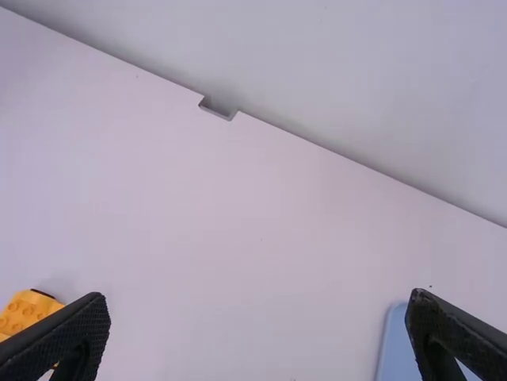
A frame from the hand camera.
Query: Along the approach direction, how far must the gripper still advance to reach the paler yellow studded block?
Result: Roughly 0.162 m
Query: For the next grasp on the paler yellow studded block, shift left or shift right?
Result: Left
